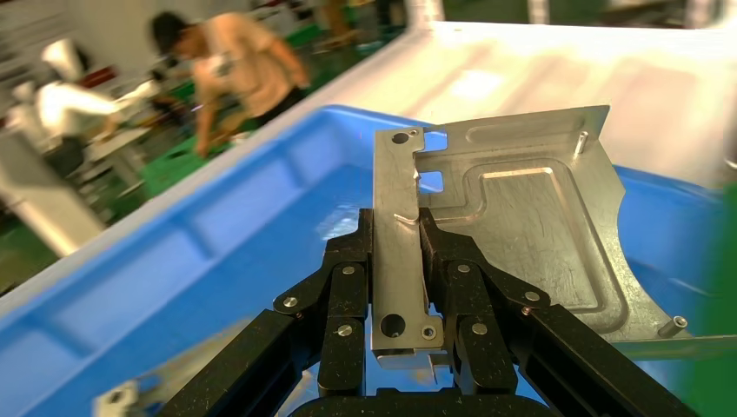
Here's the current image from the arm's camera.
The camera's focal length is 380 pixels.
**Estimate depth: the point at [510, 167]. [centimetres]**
19.6 centimeters.

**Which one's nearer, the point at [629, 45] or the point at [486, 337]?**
The point at [486, 337].

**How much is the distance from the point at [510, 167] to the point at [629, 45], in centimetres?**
45.9 centimeters.

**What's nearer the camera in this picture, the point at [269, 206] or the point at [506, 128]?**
The point at [506, 128].

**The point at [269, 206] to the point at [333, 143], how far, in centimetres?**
10.0 centimeters.

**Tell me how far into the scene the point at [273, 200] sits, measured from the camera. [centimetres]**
39.6 centimeters.

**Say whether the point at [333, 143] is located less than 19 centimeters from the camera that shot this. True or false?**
False.

